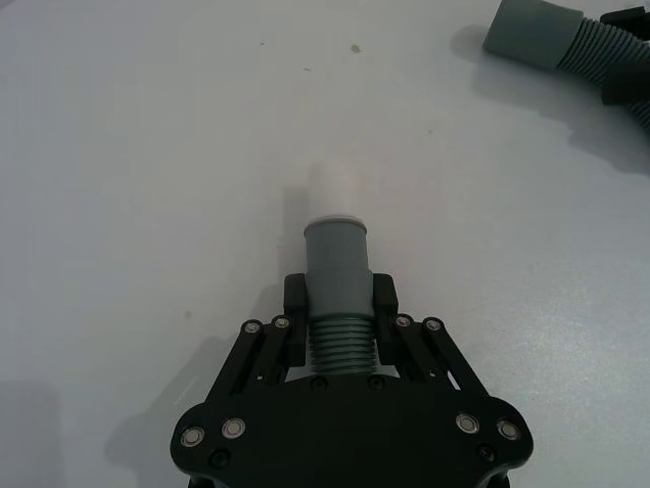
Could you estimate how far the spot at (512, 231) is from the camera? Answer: About 7.4 inches
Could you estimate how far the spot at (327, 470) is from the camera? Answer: About 3.3 inches
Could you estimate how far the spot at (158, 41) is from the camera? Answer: About 8.3 inches
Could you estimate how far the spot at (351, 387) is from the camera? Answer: About 4.1 inches
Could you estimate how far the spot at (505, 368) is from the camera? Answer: About 6.2 inches
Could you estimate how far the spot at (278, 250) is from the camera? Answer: About 7.1 inches
